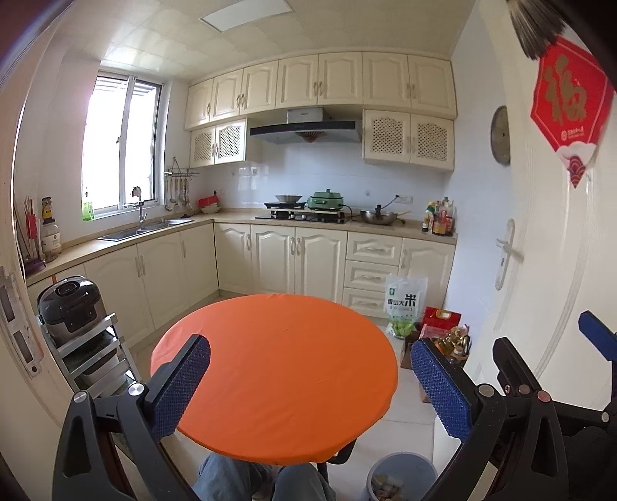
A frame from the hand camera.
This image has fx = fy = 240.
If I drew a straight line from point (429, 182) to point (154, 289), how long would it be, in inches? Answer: ~111.5in
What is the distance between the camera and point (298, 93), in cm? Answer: ~196.3cm
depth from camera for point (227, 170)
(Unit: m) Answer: ~2.908m
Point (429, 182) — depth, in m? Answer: ~2.190m
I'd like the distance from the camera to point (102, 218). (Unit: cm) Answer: ~172.4cm
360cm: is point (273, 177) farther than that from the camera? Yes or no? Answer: no
